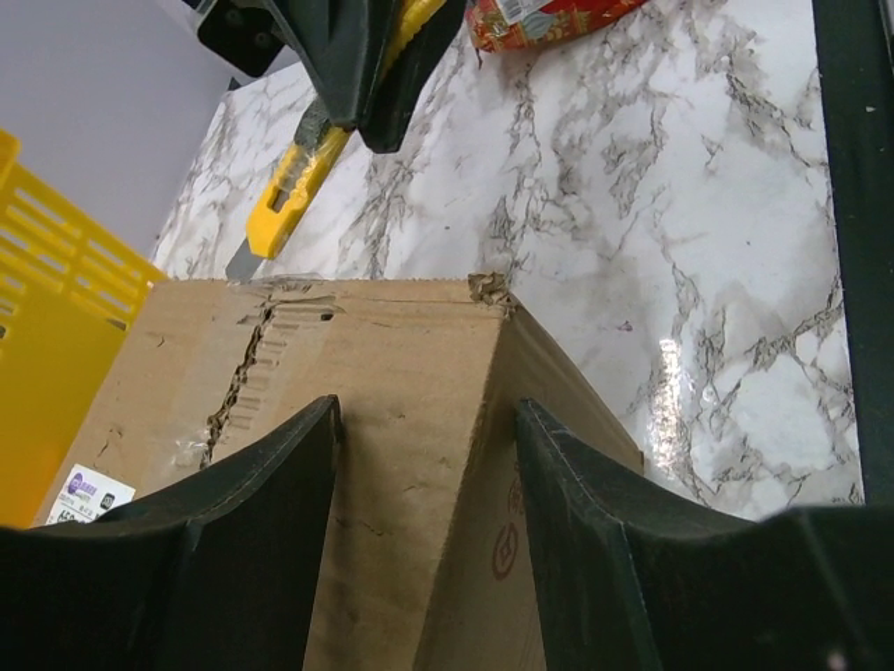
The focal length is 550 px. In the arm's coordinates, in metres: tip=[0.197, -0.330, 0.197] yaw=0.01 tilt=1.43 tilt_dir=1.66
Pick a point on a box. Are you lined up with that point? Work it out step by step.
Box: at (429, 364)
Where the gripper would land if lowered vertically: (427, 411)
Error right in the image ≈ 0.005 m
Error up in the image ≈ 0.009 m
Image right, in the arm's axes = (cos(yaw), sin(yaw)) = (cos(0.01), sin(0.01)) = (1.000, 0.010)
Image up, in the arm's axes = (-sin(yaw), cos(yaw)) = (-0.010, 1.000)
Move = error right * image right + error up * image up = 0.005 * (1.000, 0.010) + 0.009 * (-0.010, 1.000) = (0.005, 0.009) m
Goal = tip + move = (0.197, -0.330) + (0.005, 0.009) = (0.202, -0.321) m
Distance to move = sqrt(0.005^2 + 0.009^2) = 0.010 m
Lined up (within 0.02 m)? 0.010 < 0.02, so yes
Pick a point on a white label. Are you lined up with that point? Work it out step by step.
White label: at (91, 492)
Where the gripper would land if lowered vertically: (427, 411)
Error right in the image ≈ -0.142 m
Error up in the image ≈ -0.005 m
Image right, in the arm's axes = (cos(yaw), sin(yaw)) = (cos(0.01), sin(0.01)) = (1.000, 0.010)
Image up, in the arm's axes = (-sin(yaw), cos(yaw)) = (-0.010, 1.000)
Move = error right * image right + error up * image up = -0.142 * (1.000, 0.010) + (-0.005) * (-0.010, 1.000) = (-0.142, -0.006) m
Goal = tip + move = (0.197, -0.330) + (-0.142, -0.006) = (0.055, -0.336) m
Distance to move = sqrt((-0.142)^2 + (-0.006)^2) = 0.142 m
Lined up (within 0.02 m)? 0.142 >= 0.02, so no
